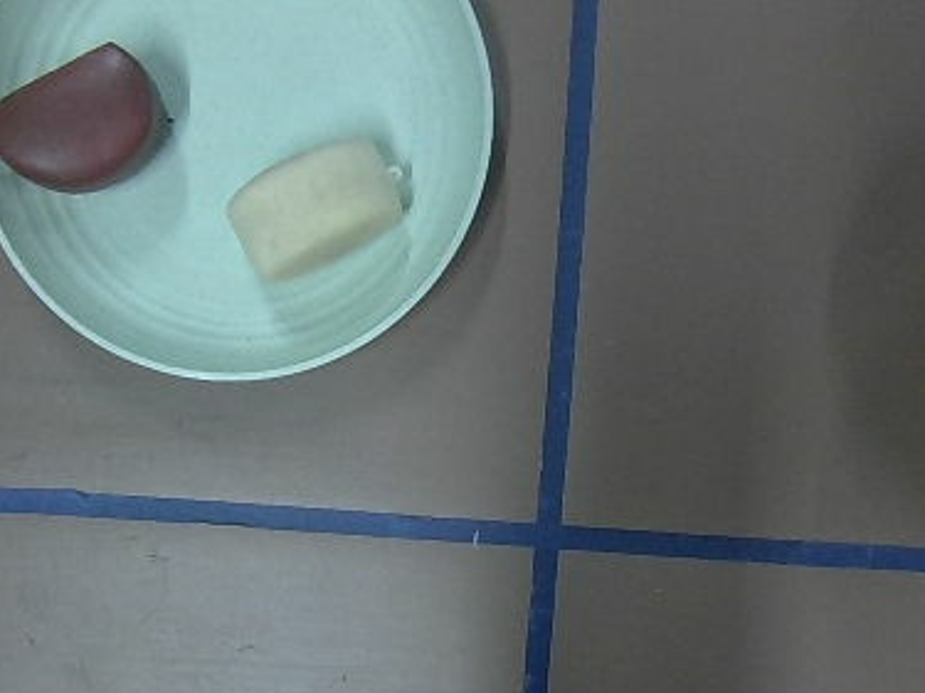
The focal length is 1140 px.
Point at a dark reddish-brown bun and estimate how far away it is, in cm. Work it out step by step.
Location: (80, 117)
Endpoints: (7, 167), (156, 89)
Size in the image = sqrt((156 - 7)^2 + (167 - 89)^2) = 168 px
Actual size: about 6.1 cm
Depth = focal length * actual size / size in the image = 1140 * 6.1 / 168 = 41.4 cm
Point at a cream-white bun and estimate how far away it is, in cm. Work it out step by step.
Location: (316, 210)
Endpoints: (241, 245), (396, 168)
Size in the image = sqrt((396 - 241)^2 + (245 - 168)^2) = 173 px
Actual size: about 6.7 cm
Depth = focal length * actual size / size in the image = 1140 * 6.7 / 173 = 44.2 cm
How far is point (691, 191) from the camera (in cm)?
45.0
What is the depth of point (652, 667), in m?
0.464
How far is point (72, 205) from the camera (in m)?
0.452
